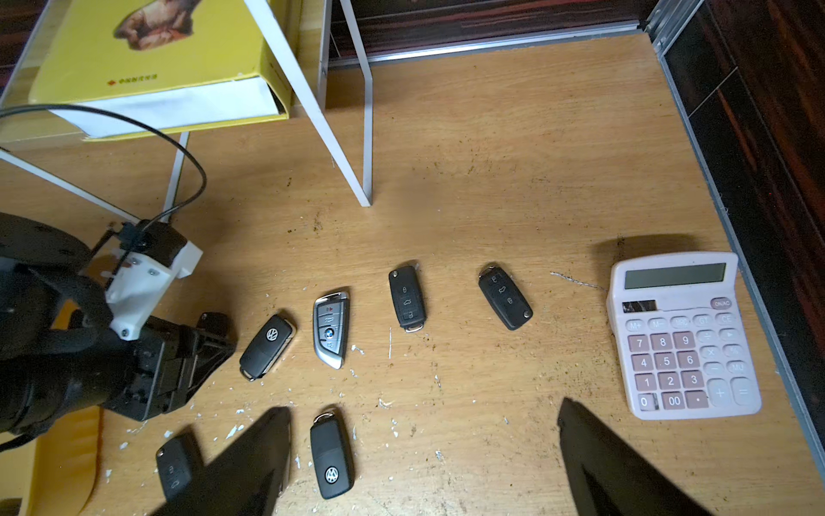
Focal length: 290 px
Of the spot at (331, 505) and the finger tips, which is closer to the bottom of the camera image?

The spot at (331, 505).

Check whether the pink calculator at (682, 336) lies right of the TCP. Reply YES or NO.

YES.

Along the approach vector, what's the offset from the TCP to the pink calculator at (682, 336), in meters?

About 0.156m.

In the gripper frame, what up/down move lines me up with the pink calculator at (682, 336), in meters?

0.101m down.

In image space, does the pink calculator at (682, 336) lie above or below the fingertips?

Above.

